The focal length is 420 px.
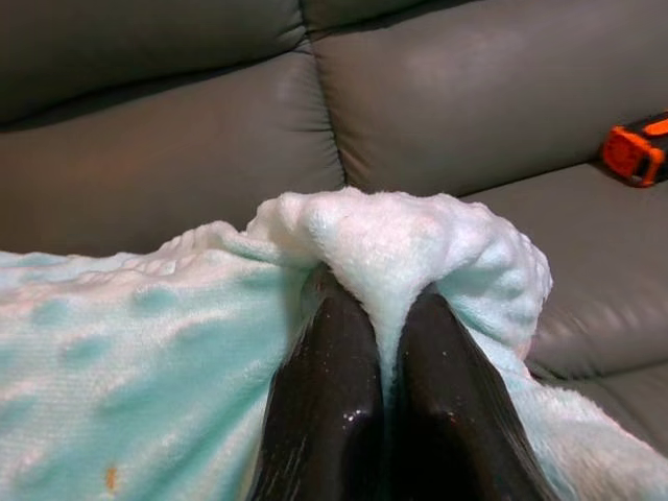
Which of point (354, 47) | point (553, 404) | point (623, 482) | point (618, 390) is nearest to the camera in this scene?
point (623, 482)

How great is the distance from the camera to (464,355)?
6.5 centimetres

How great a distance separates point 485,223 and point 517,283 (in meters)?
0.021

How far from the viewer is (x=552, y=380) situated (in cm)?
43.1

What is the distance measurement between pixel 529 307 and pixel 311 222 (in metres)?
0.078

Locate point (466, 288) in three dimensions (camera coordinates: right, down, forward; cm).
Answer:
(3.4, 1.1, 11.0)

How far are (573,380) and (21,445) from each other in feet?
1.561

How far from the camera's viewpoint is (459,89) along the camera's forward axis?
2.132 feet

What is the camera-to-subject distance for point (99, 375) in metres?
0.090

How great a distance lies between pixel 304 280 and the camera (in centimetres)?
10.6

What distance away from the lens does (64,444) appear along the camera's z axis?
85 millimetres

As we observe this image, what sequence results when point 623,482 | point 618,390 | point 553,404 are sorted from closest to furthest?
point 623,482 < point 553,404 < point 618,390

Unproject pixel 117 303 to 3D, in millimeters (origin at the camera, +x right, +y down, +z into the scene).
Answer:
(-52, 13, 101)

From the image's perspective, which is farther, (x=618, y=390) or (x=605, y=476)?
(x=618, y=390)

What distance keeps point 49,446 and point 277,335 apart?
0.050m

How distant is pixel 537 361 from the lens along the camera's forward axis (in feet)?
1.477

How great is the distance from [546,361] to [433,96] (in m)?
0.414

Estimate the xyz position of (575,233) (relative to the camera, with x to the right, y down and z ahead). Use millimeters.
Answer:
(327, -19, 573)

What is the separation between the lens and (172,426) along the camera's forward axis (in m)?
0.089

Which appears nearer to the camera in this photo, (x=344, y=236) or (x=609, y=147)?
(x=344, y=236)

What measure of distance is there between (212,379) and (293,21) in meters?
0.662

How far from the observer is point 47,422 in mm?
86

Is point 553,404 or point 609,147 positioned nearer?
point 553,404
